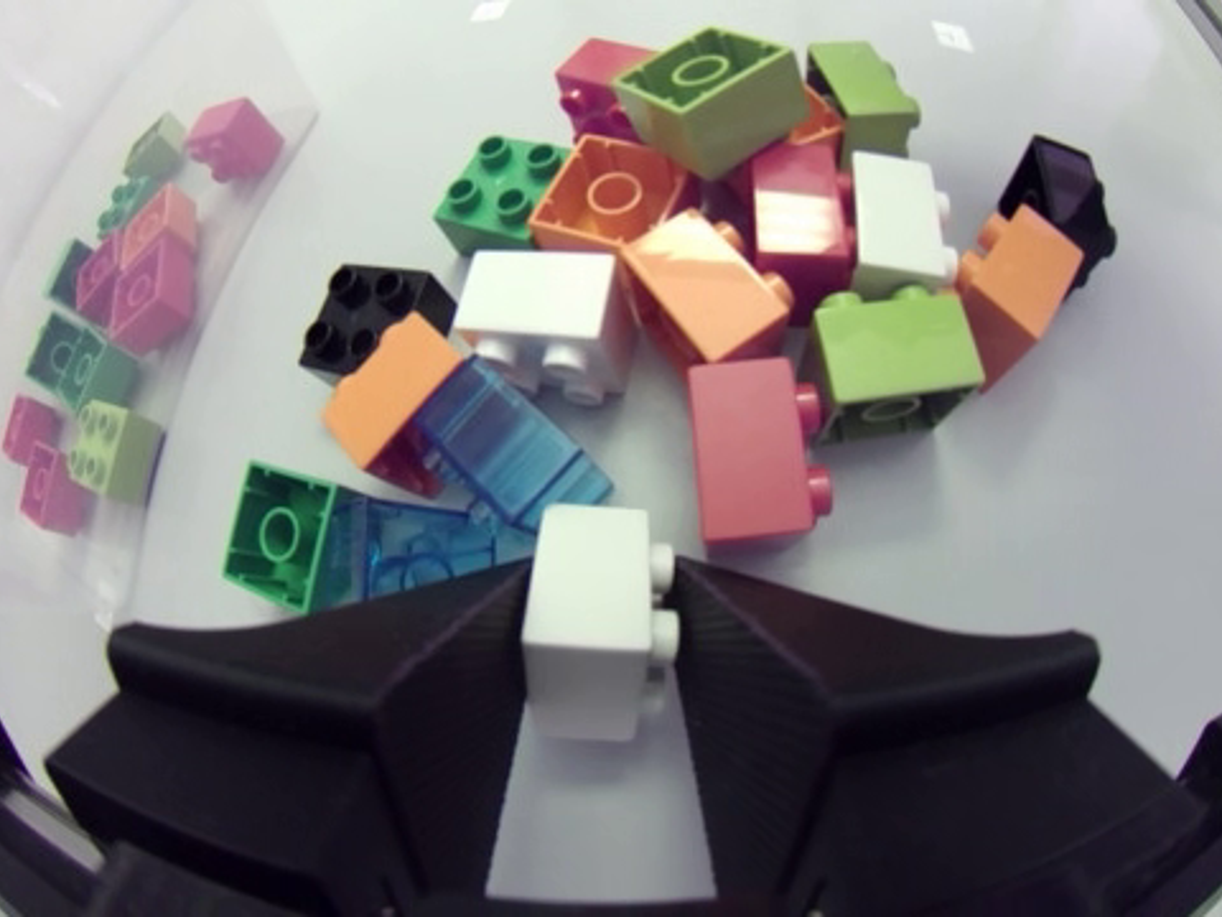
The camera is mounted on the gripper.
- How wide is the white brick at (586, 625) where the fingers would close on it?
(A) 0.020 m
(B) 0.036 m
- (A)
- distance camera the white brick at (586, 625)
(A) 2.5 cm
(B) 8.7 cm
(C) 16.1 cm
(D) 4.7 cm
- (B)
